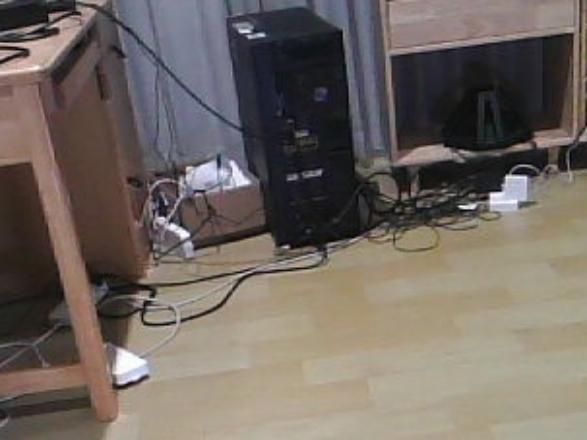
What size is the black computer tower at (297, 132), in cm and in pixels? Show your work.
Real size ≈ 68.7 cm
Opposite edges: (282, 11), (311, 244)
Size in the image = √((311 − 282)² + (244 − 11)²) = 235 px
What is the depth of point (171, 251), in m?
2.871
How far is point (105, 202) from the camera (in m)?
2.625
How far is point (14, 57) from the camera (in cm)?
181.8
